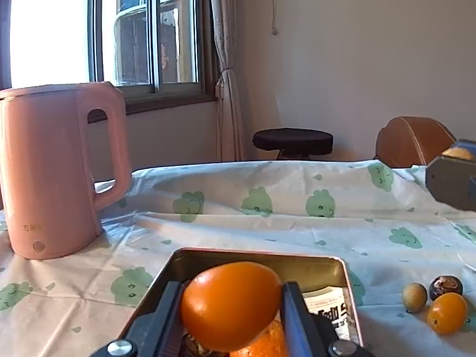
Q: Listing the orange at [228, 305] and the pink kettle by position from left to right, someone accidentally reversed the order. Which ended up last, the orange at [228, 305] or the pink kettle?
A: the pink kettle
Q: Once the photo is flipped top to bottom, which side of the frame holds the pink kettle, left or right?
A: left
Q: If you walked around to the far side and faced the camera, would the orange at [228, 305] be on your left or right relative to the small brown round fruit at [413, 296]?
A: right
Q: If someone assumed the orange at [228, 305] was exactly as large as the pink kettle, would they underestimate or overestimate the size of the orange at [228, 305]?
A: overestimate
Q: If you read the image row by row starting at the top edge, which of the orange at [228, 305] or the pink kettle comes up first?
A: the pink kettle
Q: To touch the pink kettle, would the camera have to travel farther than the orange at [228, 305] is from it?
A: yes
